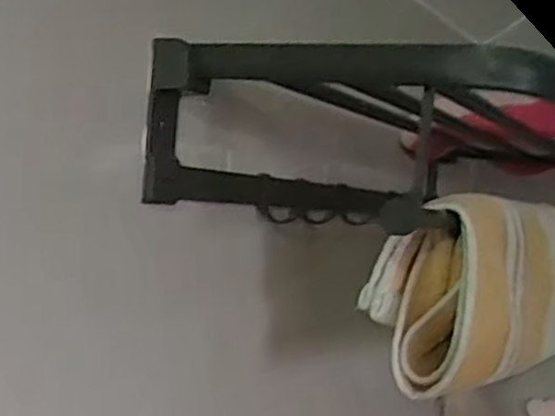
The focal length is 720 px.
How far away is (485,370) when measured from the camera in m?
0.454

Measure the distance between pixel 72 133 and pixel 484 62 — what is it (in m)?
0.219

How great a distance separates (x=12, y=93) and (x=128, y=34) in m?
0.069

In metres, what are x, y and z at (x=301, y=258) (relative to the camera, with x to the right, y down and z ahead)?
(0.025, 0.053, 0.756)

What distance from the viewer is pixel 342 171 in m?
0.578

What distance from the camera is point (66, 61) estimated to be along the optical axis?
392 millimetres

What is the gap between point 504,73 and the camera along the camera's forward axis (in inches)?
12.79

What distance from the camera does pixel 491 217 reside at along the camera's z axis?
0.452 m

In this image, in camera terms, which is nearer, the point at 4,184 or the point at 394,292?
the point at 4,184

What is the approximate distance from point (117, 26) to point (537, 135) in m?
0.393

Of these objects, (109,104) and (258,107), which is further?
(258,107)

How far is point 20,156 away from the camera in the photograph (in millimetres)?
391

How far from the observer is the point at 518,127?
0.618 meters

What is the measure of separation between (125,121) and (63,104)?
3.4 centimetres

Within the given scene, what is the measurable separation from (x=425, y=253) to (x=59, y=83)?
0.751 feet

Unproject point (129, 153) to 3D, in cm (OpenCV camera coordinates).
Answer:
(-8.1, -3.0, 39.7)

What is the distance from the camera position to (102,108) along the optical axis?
0.396 metres

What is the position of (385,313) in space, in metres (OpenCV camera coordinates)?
(0.064, 0.063, 0.426)

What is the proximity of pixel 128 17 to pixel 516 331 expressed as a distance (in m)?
0.303

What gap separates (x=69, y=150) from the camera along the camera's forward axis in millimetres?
395
